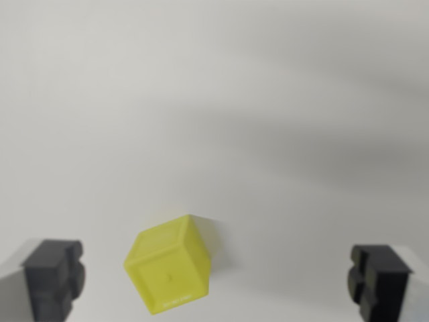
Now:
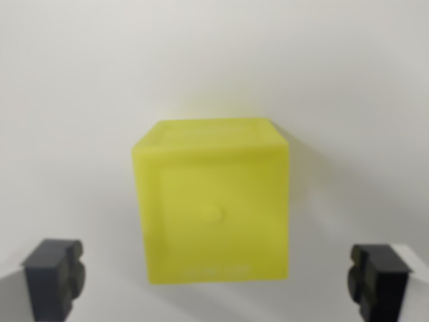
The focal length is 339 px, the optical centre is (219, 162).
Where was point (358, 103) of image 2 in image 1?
[228, 194]
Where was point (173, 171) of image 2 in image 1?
[142, 267]
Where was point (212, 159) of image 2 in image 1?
[155, 257]
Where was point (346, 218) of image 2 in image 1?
[250, 248]
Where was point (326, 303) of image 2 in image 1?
[260, 294]
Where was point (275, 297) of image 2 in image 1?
[232, 299]
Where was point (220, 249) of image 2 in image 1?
[175, 291]
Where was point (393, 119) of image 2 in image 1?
[248, 195]
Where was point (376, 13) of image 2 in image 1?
[217, 154]
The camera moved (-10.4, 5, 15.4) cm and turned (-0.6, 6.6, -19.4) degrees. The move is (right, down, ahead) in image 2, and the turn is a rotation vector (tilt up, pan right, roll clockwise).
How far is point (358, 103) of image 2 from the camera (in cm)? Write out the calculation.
Same point in image 1: (228, 194)
Lens distortion: small
Corrected for the turn = (228, 194) rotated by (0.6, -6.6, 19.4) degrees = (179, 185)
Disparity in x = 179 − 358 = -179 px
Pixels from centre = 179 − 219 = -40 px
Depth = (focal length × move right − pixels from centre × move ahead) / disparity = (339 × (-10.4) − (-40) × 15.4) / (-179) = (-3525.6 − (-616)) / (-179) = -2909.6 / (-179) = 16.3 cm
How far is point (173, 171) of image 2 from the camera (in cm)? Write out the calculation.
Same point in image 1: (142, 267)
Lens distortion: small
Corrected for the turn = (142, 267) rotated by (0.6, -6.6, 19.4) degrees = (69, 228)
Disparity in x = 69 − 173 = -104 px
Pixels from centre = 69 − 219 = -150 px
Depth = (focal length × move right − pixels from centre × move ahead) / disparity = (339 × (-10.4) − (-150) × 15.4) / (-104) = (-3525.6 − (-2310)) / (-104) = -1215.6 / (-104) = 11.7 cm
